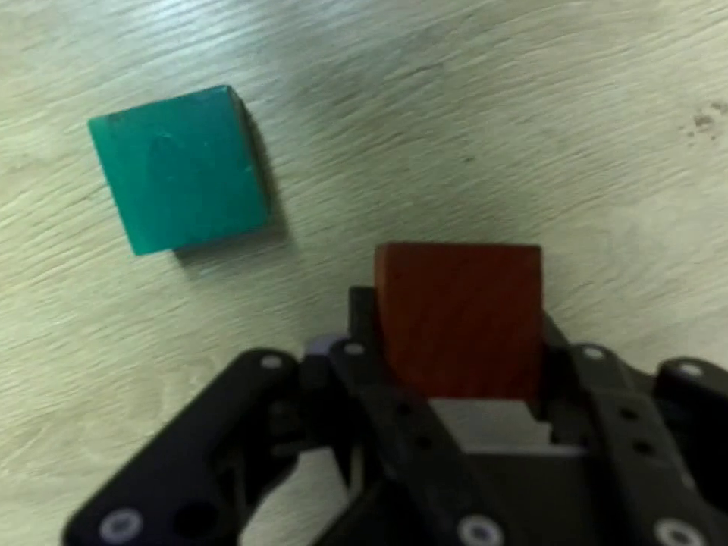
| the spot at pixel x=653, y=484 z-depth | 3.2 inches. |
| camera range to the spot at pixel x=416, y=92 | 9.4 inches. |
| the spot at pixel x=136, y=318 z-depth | 9.6 inches. |
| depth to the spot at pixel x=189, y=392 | 10.0 inches. |
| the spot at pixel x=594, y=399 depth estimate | 4.1 inches. |
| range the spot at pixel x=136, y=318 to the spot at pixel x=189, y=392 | 1.7 inches. |
